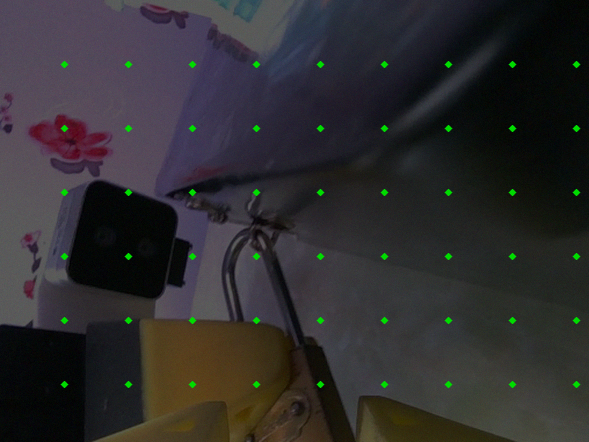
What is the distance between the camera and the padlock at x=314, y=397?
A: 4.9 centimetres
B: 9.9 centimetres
B

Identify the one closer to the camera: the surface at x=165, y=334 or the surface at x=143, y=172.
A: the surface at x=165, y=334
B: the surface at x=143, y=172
A

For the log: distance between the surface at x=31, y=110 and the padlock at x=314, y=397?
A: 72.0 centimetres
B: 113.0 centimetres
A

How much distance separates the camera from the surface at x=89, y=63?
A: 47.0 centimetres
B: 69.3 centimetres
B

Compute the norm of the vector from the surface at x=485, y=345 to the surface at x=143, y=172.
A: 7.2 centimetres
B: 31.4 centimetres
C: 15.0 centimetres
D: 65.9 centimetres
D

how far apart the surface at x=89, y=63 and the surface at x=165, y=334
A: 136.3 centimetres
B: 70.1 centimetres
B

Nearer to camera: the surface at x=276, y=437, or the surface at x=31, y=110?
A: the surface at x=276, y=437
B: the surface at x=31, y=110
A

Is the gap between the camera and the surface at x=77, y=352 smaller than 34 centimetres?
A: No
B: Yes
B

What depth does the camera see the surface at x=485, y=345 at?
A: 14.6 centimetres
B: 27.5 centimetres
A

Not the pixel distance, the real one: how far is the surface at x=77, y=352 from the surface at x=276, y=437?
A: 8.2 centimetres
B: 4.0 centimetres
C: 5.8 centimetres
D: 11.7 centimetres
A

